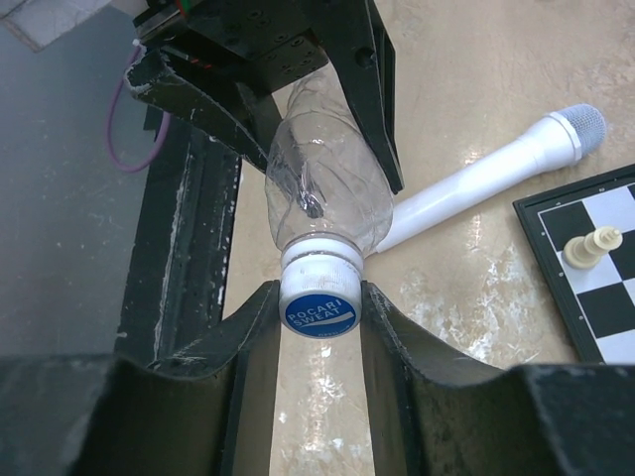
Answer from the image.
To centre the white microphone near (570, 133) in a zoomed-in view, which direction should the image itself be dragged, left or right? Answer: Left
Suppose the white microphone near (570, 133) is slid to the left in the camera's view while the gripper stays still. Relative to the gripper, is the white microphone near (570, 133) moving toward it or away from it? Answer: Toward it
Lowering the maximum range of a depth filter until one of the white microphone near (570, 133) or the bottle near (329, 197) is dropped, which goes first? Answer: The white microphone
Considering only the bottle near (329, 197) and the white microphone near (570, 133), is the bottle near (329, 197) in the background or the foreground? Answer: The foreground
